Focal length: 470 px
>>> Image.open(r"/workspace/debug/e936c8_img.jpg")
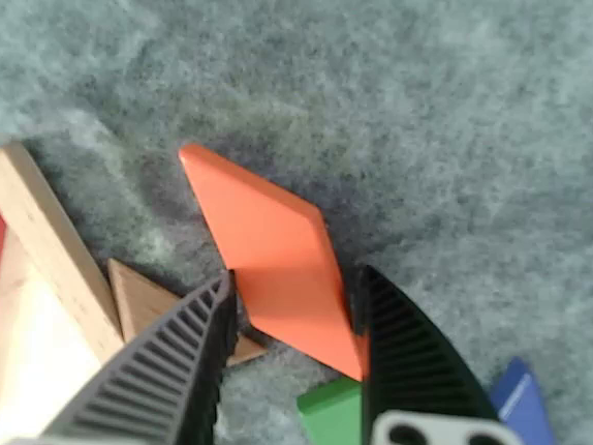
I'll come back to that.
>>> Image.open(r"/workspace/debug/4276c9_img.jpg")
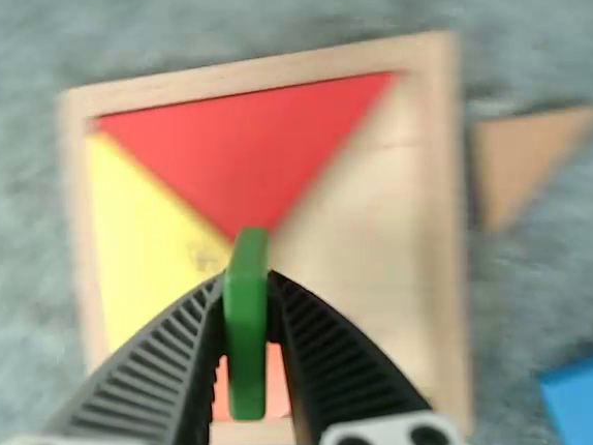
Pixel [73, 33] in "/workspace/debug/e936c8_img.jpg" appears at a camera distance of 10.5 cm.
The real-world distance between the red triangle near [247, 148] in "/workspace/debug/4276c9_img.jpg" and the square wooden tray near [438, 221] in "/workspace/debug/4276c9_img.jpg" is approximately 6.2 cm.
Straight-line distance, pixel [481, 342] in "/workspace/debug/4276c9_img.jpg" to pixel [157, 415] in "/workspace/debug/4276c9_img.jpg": 10.8 cm.
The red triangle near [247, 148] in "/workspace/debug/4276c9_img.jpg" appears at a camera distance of 14.5 cm.
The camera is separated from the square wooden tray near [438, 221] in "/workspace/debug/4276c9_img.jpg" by 14.2 cm.
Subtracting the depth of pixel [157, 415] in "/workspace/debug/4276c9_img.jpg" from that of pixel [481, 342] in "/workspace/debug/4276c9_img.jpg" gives 7.0 cm.
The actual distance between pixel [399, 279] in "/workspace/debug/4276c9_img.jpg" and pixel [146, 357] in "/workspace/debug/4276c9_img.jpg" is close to 8.4 cm.
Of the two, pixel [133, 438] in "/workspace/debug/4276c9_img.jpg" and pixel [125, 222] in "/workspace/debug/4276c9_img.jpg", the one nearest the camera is pixel [133, 438] in "/workspace/debug/4276c9_img.jpg".
